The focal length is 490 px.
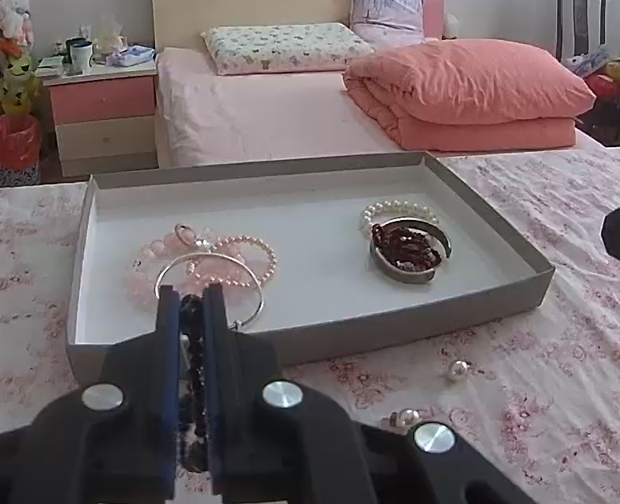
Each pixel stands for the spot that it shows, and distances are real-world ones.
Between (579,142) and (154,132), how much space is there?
1.629 m

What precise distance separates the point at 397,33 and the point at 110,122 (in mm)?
1344

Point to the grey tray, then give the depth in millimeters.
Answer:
(352, 338), 284 millimeters

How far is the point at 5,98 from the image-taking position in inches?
67.70

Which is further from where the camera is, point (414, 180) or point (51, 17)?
point (51, 17)

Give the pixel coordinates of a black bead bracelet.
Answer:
(190,379)

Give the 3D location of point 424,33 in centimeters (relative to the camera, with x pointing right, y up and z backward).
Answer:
(62.5, 106.2, -227.2)

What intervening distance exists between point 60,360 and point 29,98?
192.6cm

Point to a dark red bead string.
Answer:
[408,246]

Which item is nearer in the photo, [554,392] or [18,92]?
[554,392]

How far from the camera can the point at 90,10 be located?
1823 millimetres

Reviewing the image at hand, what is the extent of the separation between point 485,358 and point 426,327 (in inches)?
1.86

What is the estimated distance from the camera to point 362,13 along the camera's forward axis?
6.833 ft

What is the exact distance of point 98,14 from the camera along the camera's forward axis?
1.845 m

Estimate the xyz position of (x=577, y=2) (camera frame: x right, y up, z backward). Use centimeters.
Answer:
(155.9, 123.8, -215.9)

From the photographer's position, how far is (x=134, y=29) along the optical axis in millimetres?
1943

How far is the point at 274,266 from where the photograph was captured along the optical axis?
0.356 meters

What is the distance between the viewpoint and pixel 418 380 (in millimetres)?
285

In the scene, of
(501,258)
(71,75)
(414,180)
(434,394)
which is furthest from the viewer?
(71,75)

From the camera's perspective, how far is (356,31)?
2.072m
